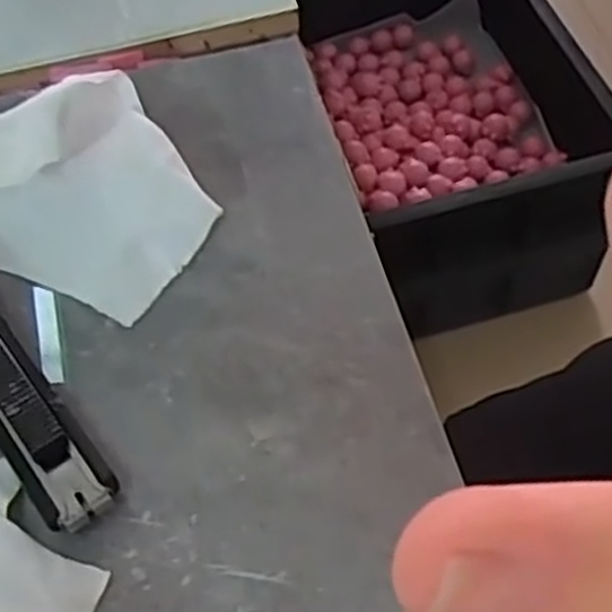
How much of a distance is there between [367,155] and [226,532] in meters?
0.888

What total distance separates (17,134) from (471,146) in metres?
0.912

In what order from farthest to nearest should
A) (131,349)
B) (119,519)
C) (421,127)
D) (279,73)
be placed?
(421,127) → (279,73) → (131,349) → (119,519)

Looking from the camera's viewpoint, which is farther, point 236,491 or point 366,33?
point 366,33

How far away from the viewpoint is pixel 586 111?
1.203 metres

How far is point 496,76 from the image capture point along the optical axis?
113.8cm

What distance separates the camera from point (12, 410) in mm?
168

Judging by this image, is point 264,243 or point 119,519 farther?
point 264,243

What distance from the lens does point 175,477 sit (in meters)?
0.173

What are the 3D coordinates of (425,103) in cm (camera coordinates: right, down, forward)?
(14.5, -24.7, 110.5)

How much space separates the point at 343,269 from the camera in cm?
20.1

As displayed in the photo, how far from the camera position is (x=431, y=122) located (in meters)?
1.083

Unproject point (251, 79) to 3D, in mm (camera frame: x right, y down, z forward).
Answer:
(-15, -60, 236)

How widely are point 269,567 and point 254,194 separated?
3.56 inches

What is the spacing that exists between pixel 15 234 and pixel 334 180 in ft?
0.251

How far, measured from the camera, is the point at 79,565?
0.162m

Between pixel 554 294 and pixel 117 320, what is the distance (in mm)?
980

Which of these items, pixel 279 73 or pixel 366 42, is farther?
pixel 366 42

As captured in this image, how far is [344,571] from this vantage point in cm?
16.2

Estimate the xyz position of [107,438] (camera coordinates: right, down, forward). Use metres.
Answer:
(-0.041, 0.027, 0.178)

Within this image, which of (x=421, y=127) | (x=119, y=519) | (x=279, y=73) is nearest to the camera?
(x=119, y=519)

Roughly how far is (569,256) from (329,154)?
0.906 meters

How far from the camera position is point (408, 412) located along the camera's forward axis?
0.181 metres
